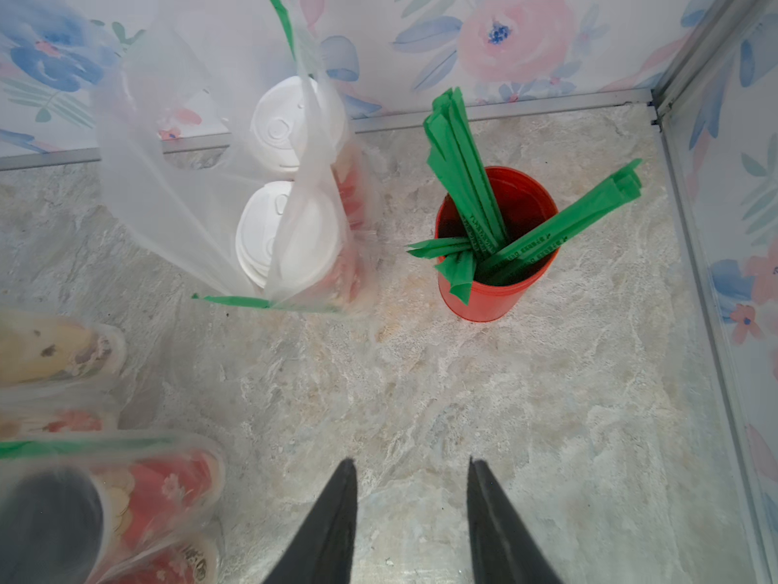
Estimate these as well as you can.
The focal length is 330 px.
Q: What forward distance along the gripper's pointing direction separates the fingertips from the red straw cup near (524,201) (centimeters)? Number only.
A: 25.6
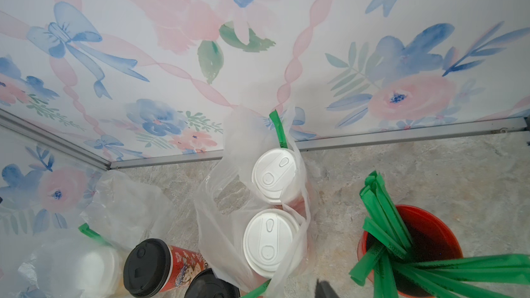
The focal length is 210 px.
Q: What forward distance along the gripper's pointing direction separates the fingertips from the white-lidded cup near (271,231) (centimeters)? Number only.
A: 17.5
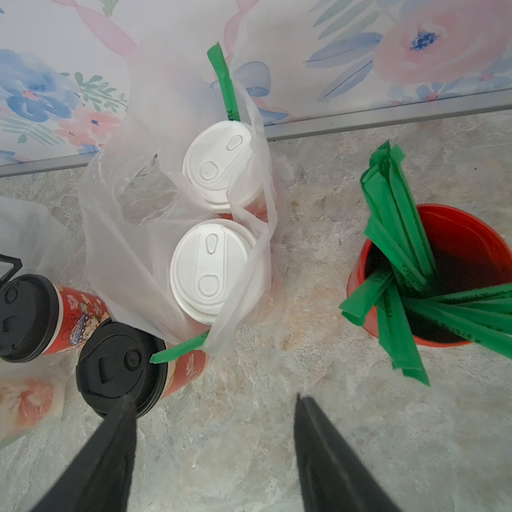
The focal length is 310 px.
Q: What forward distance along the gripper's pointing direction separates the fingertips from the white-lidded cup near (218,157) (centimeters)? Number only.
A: 23.1
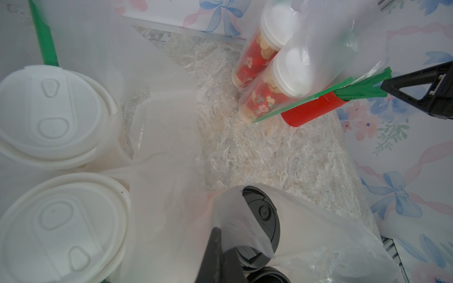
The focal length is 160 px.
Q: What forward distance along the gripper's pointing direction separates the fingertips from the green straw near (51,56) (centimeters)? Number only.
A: 10.2
